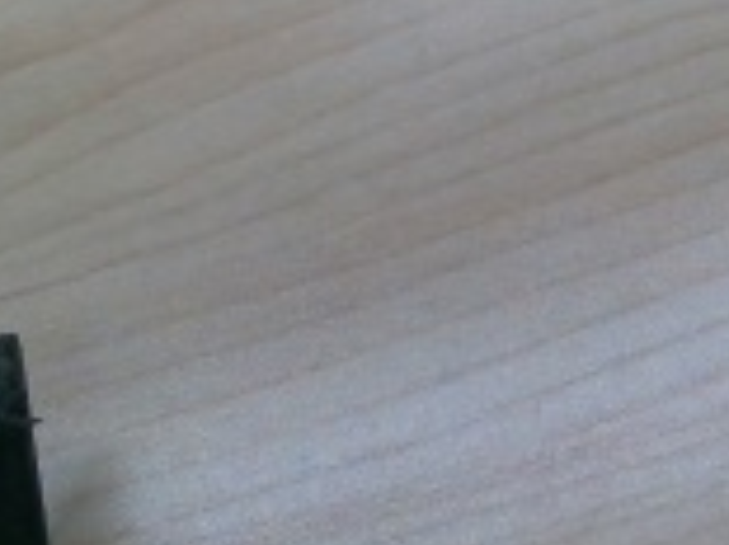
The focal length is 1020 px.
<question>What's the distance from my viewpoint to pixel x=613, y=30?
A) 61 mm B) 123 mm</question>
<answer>B)</answer>
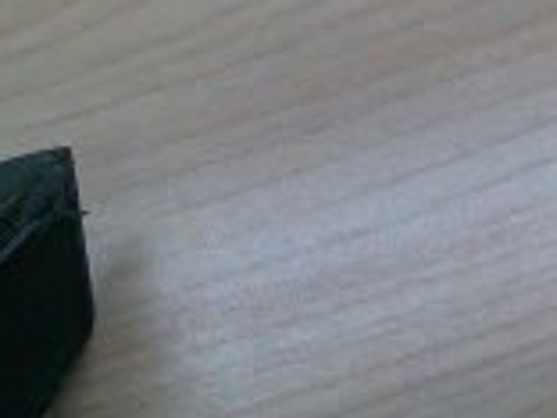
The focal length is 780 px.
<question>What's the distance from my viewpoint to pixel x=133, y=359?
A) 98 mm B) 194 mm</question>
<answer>A)</answer>
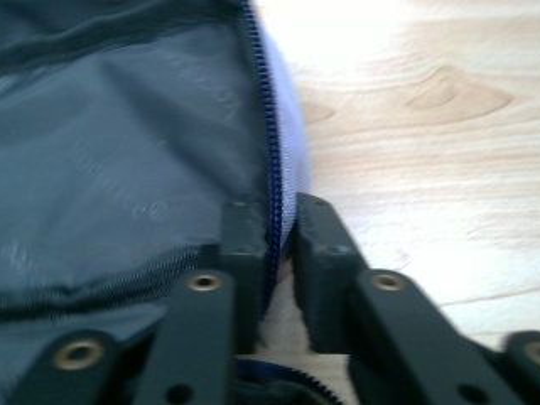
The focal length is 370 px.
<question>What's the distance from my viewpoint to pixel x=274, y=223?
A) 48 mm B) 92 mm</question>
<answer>B)</answer>
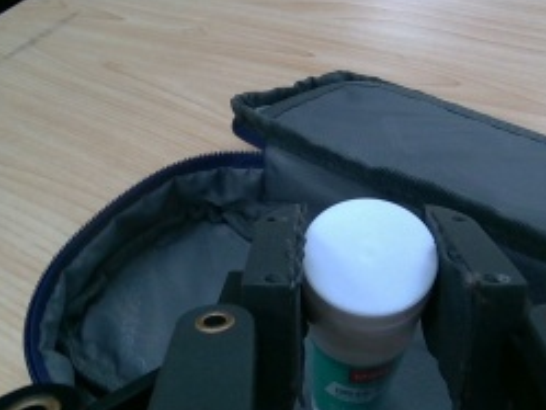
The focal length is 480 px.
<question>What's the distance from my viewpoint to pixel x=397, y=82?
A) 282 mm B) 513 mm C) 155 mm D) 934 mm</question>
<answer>A)</answer>
